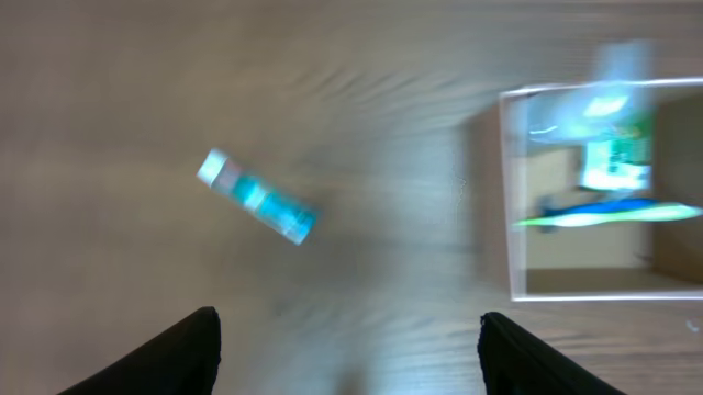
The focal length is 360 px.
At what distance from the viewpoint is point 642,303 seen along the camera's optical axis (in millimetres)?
409

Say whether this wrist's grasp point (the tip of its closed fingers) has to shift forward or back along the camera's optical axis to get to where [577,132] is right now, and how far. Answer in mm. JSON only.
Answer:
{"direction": "forward", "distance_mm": 187}

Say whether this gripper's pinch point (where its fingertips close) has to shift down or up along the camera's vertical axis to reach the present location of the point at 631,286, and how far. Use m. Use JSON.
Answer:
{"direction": "down", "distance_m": 0.051}

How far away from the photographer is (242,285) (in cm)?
43.9

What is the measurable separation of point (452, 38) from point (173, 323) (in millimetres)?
487

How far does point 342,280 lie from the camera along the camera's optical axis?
43.1 centimetres

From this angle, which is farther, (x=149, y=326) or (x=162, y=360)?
(x=149, y=326)

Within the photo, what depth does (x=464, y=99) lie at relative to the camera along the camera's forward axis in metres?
0.42

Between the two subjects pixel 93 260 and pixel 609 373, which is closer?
pixel 609 373

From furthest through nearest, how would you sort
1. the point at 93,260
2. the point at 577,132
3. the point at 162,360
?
the point at 93,260, the point at 577,132, the point at 162,360

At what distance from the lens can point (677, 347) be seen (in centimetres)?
40.8

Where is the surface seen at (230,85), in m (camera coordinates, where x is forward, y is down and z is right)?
(0.433, -0.139, -0.150)

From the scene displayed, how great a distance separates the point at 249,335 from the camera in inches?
17.34

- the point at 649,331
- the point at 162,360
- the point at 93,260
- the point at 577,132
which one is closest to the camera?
the point at 162,360

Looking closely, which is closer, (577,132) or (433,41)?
(577,132)

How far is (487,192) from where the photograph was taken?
16.40 inches

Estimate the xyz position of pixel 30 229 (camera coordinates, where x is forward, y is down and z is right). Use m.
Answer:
(0.456, 0.040, -0.417)

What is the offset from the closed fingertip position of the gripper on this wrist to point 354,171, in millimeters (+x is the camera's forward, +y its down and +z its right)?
(331, -66, 2)

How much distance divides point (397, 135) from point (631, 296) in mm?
277

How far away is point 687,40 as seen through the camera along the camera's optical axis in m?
0.40

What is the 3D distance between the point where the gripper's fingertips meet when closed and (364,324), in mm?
356

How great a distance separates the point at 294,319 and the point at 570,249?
1.107 ft

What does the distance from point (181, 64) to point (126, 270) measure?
0.881 ft

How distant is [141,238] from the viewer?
1.465ft

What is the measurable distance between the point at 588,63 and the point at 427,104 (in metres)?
0.19

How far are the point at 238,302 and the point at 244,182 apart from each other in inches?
5.85

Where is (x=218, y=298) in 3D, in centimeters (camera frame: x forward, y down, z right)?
(44.2, 12.5, -16.8)
